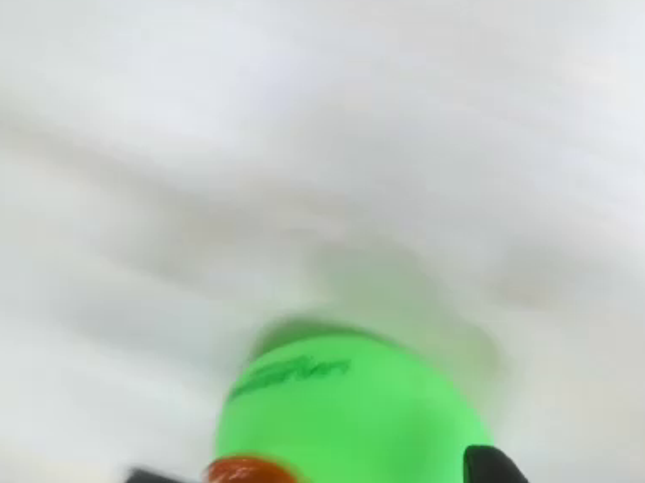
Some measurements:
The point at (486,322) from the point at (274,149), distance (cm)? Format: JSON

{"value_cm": 5}

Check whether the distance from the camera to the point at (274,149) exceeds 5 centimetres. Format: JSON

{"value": true}

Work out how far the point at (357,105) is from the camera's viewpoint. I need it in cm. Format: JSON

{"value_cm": 10}

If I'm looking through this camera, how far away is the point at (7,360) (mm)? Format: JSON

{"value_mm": 133}

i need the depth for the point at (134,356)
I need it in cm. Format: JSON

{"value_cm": 13}

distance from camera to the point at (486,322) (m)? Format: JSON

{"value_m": 0.11}

